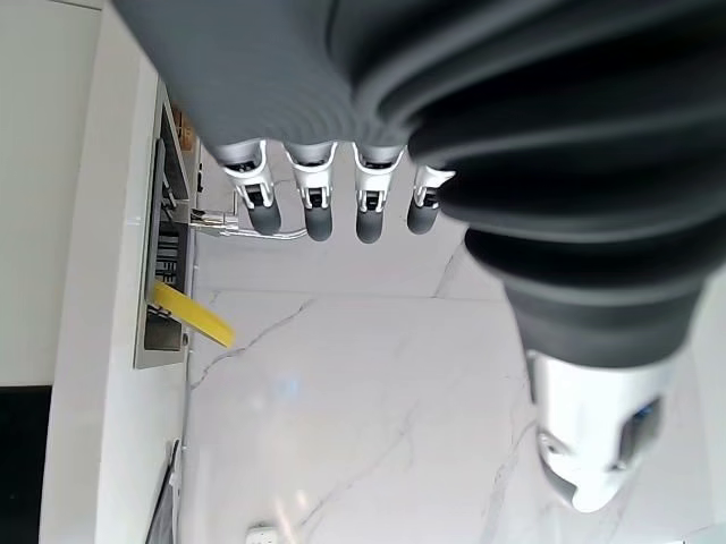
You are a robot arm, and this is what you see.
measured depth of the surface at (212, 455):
798 mm
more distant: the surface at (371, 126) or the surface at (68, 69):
The surface at (68, 69)
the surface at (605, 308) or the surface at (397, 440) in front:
The surface at (605, 308)
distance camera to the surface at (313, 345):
878 mm
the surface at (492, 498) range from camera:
943 mm
